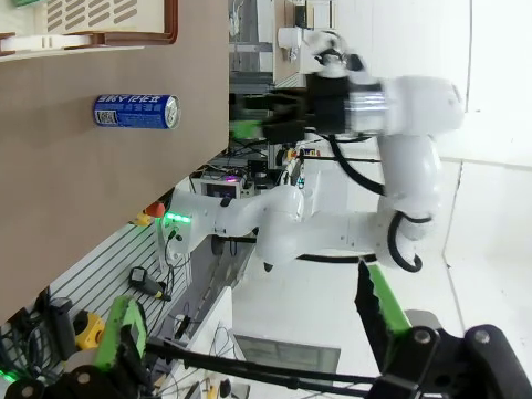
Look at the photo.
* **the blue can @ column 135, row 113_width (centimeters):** 5.1
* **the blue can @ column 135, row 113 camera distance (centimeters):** 58.4
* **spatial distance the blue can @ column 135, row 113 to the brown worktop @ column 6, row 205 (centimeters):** 23.5
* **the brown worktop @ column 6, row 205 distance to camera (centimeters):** 44.7
